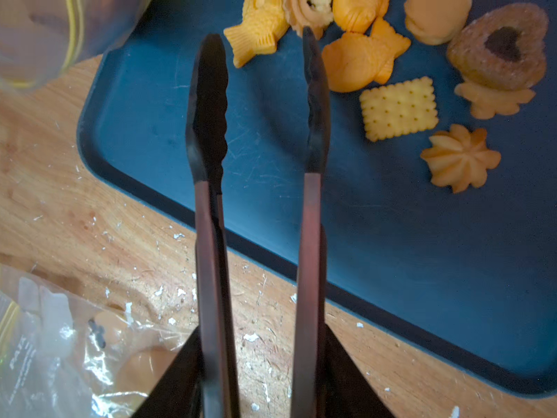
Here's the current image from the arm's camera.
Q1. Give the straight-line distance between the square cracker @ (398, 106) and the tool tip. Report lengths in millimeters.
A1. 158

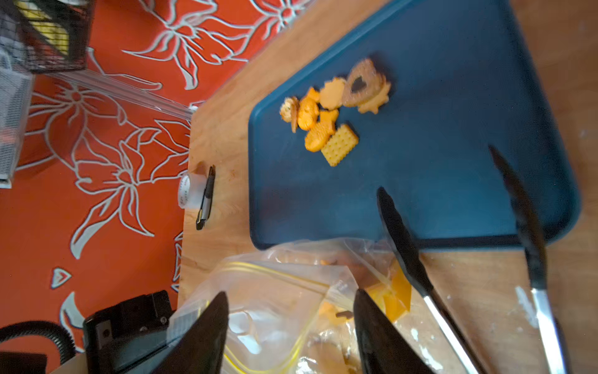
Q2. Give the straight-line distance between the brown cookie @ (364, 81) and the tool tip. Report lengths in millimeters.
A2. 239

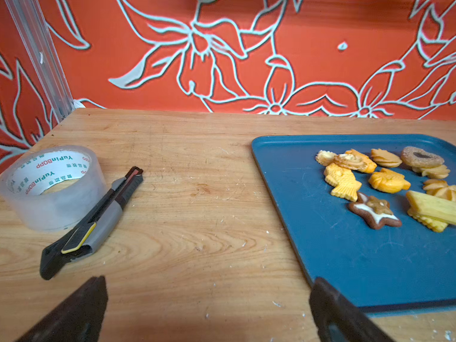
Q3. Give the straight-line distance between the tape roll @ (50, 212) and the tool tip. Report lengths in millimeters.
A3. 193

